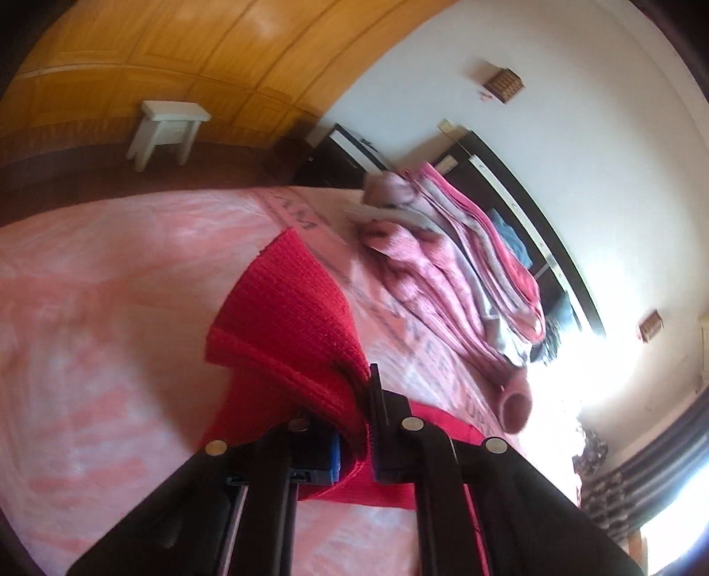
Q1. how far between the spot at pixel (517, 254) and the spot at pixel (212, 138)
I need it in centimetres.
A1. Looks like 185.5 cm.

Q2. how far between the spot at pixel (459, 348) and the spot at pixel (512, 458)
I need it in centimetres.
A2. Looks like 45.0 cm.

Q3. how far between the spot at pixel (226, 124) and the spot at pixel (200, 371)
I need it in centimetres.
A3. Looks like 153.7 cm.

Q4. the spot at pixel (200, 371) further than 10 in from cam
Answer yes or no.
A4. No

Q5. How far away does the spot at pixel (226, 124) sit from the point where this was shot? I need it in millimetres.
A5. It's about 1141 mm away.

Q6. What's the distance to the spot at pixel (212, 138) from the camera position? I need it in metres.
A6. The spot at pixel (212, 138) sits about 1.156 m away.

